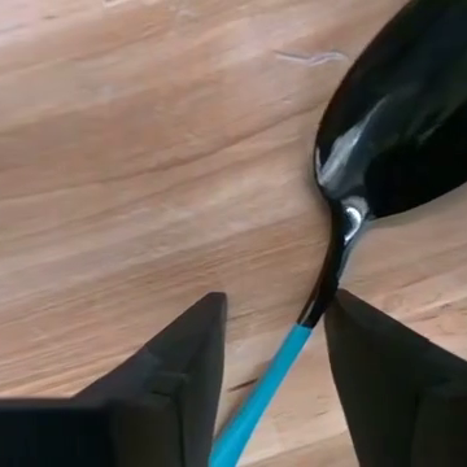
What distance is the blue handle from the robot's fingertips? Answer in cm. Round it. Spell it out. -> Four centimetres.
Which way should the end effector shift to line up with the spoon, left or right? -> Right.
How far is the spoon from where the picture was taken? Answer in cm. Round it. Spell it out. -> Eight centimetres.
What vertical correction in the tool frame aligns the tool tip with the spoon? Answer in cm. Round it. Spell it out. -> Six centimetres up.
